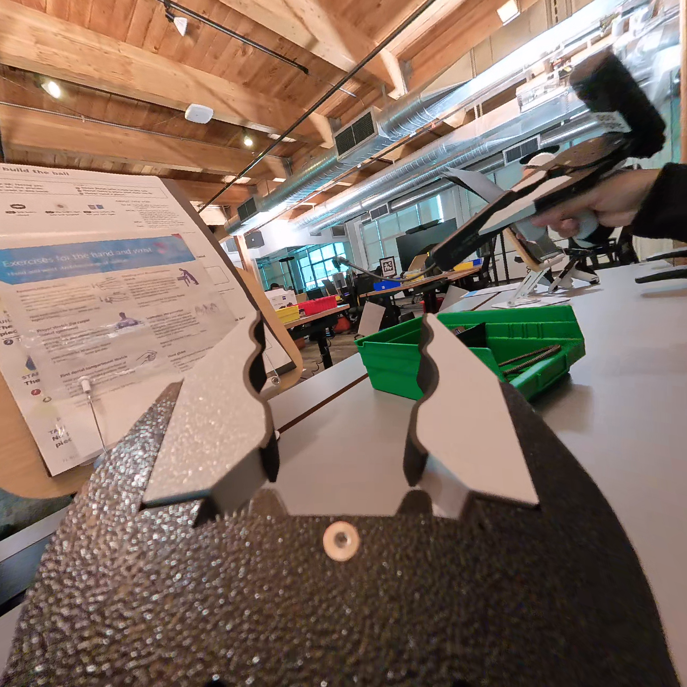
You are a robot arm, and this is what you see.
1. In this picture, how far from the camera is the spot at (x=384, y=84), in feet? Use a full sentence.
In this image, the depth of the spot at (x=384, y=84) is roughly 11.3 ft.
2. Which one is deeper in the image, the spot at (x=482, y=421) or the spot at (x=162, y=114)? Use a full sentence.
Given the spot at (x=162, y=114) and the spot at (x=482, y=421), the farther one from the lens is the spot at (x=162, y=114).
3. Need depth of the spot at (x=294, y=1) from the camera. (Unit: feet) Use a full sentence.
The spot at (x=294, y=1) lies at roughly 7.8 ft from the camera.
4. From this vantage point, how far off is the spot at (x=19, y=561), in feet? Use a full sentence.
The camera sees the spot at (x=19, y=561) at a depth of 1.1 ft.
